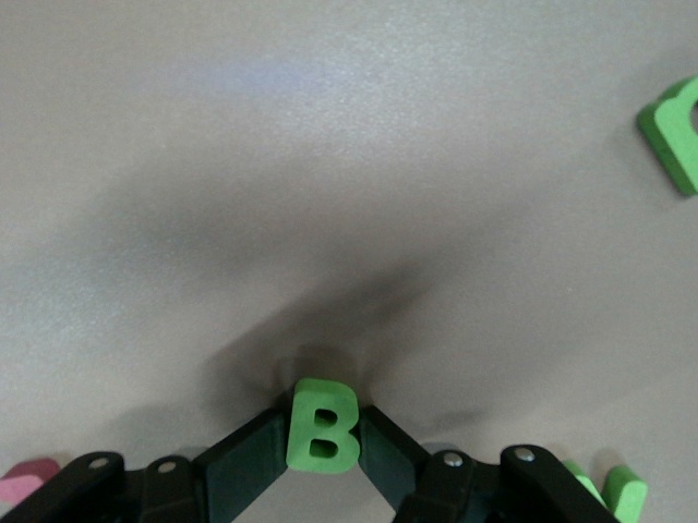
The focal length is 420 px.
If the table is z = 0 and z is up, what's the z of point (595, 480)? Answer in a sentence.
It's 0 millimeters up.
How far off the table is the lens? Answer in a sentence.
It's 130 millimeters up.
